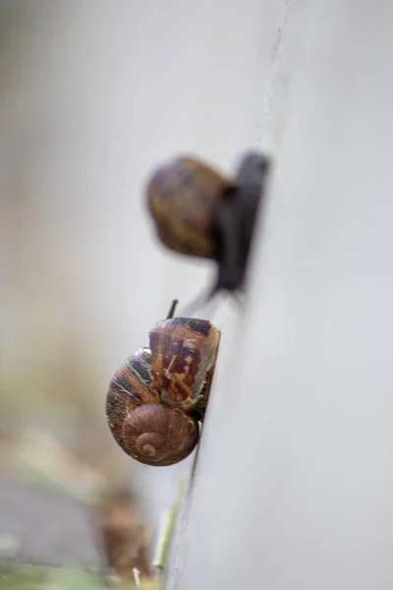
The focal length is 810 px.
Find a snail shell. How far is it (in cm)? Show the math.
Pixel: (163, 392)
Endpoints: (136, 459), (195, 320)
Span in the image = √((195 − 136)² + (459 − 320)²) = 151 px
Actual span ≈ 3.0 cm
Depth = focal length × actual span / span in the image = 810 × 3.0 / 151 = 16.1 cm
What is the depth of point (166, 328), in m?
0.16
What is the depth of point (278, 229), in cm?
12.6
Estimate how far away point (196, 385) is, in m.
0.16
